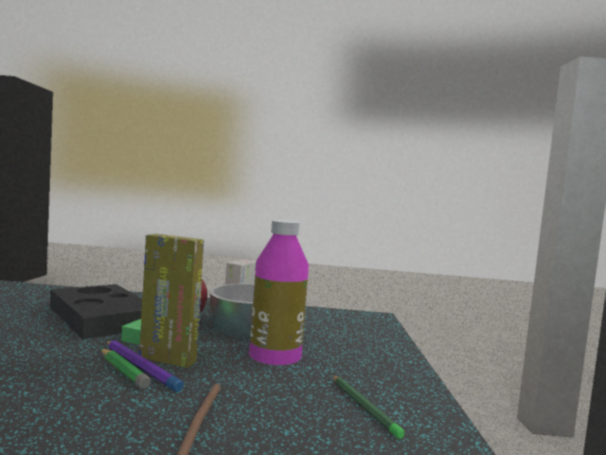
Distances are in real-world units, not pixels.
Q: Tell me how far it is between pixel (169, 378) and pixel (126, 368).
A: 45 mm
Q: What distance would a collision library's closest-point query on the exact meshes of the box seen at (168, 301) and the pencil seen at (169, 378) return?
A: 5 mm
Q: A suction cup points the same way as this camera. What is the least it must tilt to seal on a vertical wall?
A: 4 degrees
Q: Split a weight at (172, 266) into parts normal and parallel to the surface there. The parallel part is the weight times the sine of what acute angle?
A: 90 degrees
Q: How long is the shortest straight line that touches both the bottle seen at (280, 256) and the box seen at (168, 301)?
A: 57 mm
